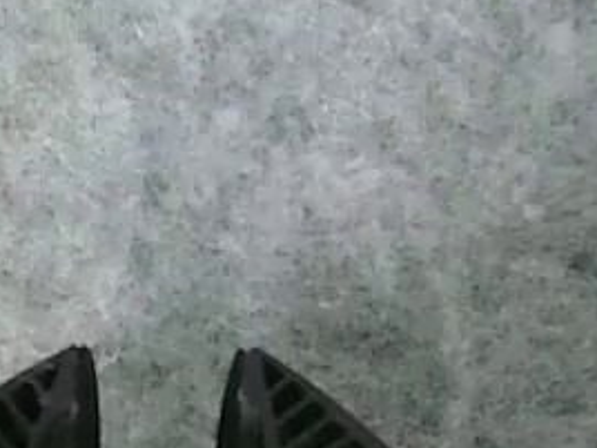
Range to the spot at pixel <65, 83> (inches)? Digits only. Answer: 5.5
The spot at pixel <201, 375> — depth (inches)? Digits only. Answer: 5.4
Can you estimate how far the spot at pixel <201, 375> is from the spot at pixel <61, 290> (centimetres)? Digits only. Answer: 2.2
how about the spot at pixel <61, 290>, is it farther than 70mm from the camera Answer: Yes.
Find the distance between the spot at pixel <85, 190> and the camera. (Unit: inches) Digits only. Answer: 5.4
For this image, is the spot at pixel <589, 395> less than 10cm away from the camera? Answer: No.
